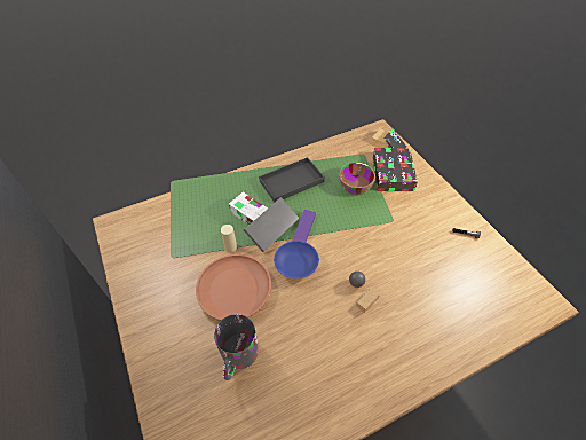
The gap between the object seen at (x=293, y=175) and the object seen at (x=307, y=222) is 7 cm.
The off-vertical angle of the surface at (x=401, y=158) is 90 degrees.
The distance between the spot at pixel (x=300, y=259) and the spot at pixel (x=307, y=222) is 11 cm.
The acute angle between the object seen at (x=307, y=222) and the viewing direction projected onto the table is 19 degrees.
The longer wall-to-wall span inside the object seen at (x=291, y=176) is 16 cm.
